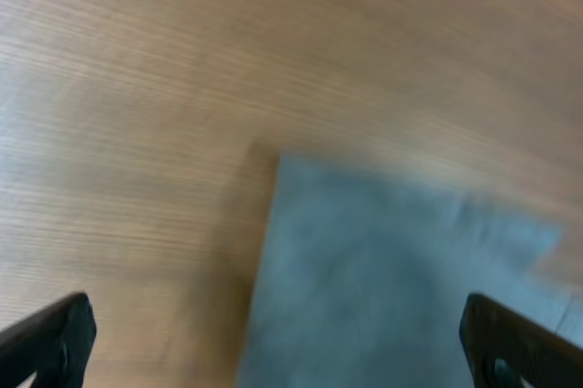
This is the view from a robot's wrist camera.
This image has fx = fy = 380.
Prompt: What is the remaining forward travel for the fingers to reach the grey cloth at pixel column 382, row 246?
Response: 5.7 in

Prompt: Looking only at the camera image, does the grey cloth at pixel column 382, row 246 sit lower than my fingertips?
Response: no

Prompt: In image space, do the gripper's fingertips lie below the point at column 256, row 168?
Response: yes

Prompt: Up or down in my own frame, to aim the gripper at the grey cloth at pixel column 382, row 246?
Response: down

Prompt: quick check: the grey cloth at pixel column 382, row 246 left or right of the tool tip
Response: right

